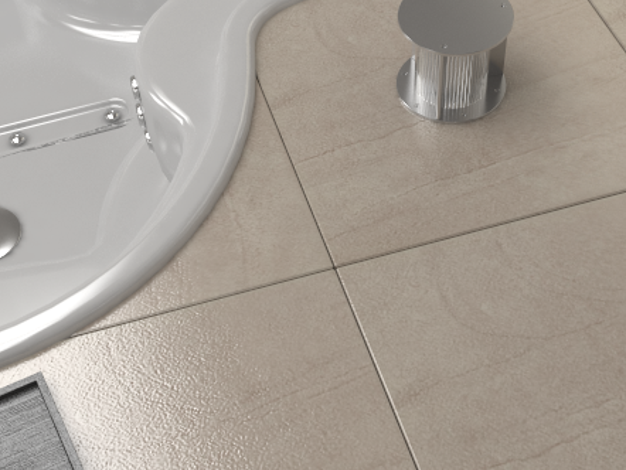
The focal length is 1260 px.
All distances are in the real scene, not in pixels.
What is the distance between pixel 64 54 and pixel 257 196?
4.14ft

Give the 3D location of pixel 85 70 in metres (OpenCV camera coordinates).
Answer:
(-0.50, -0.37, 2.74)

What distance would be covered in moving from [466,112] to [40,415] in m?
0.71

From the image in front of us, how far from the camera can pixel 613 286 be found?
1.56m

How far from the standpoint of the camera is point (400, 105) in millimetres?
1757

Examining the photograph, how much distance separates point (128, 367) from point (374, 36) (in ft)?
2.12

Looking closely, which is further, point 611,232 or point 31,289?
point 31,289

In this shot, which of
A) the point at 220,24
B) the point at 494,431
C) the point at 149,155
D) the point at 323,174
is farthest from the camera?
the point at 149,155

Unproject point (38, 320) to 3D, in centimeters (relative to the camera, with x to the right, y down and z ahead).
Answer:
(-34, 11, 152)

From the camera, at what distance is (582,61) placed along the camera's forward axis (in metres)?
1.80

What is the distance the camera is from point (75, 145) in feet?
8.53

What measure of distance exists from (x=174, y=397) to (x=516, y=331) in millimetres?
409

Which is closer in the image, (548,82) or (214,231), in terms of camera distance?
(214,231)

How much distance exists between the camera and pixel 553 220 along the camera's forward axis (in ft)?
5.33

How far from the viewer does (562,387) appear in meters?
1.48

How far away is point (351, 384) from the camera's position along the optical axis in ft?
4.87

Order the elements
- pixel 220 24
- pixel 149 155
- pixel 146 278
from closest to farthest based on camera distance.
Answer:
1. pixel 146 278
2. pixel 220 24
3. pixel 149 155

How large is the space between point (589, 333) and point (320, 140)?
0.44m

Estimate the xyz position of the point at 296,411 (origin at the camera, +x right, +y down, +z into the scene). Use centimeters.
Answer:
(-2, 20, 146)

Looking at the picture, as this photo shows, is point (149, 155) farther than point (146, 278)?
Yes

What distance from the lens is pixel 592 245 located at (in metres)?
1.60

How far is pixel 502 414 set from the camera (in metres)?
1.46

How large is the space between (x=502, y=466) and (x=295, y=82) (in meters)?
0.64
